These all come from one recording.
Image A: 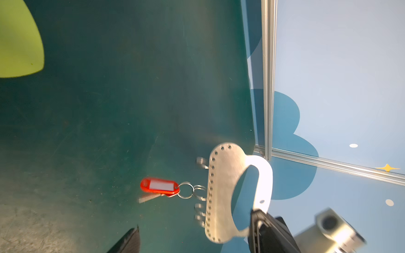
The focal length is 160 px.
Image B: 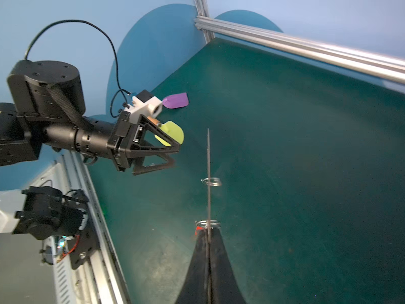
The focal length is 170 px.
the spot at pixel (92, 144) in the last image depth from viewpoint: 26.2 cm
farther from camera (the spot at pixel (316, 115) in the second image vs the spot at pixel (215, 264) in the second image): the spot at pixel (316, 115) in the second image
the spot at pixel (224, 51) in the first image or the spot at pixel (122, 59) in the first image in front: the spot at pixel (122, 59) in the first image
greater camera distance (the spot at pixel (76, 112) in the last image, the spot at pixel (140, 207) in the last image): the spot at pixel (140, 207) in the last image
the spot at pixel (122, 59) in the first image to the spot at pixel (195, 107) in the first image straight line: 15.9 cm
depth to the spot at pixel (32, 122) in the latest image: 24.0 cm
